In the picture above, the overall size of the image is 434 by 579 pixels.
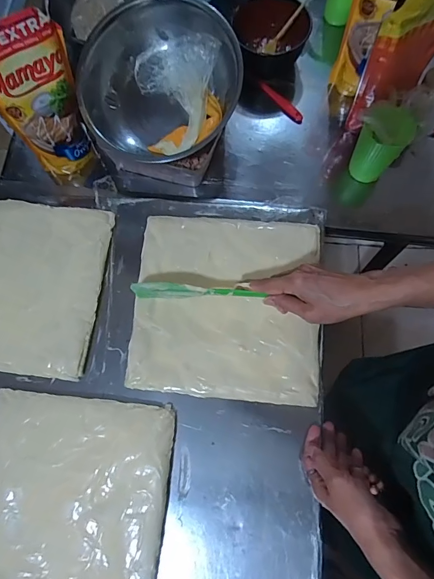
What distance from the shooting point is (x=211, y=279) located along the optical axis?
1.724 ft

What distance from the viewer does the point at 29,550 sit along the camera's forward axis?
0.432 metres

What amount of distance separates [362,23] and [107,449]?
2.419ft

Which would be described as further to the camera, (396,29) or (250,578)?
(396,29)

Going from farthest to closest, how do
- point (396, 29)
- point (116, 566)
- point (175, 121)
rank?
point (175, 121) → point (396, 29) → point (116, 566)

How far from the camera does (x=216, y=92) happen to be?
0.639m

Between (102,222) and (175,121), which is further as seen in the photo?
(175,121)

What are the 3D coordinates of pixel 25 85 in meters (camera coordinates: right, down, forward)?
(-0.276, -0.295, 0.532)

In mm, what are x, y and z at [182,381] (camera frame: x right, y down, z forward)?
(-45, 123, 487)

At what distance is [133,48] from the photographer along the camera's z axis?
0.656 metres

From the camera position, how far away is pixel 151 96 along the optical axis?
0.663 meters

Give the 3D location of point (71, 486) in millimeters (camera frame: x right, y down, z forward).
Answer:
(-181, 245, 450)

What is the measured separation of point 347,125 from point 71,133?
0.488 m

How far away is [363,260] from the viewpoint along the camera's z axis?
1290mm

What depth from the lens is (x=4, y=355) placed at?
19.97 inches

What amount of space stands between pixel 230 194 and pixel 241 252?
0.614 ft

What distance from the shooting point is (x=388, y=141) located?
1.822 ft

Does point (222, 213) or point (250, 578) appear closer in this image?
point (250, 578)

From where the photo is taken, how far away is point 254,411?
48.7 cm

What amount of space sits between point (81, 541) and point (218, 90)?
2.273 ft

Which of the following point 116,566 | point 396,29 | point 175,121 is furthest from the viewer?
point 175,121

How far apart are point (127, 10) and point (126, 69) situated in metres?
0.089

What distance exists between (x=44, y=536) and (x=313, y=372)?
0.388 m
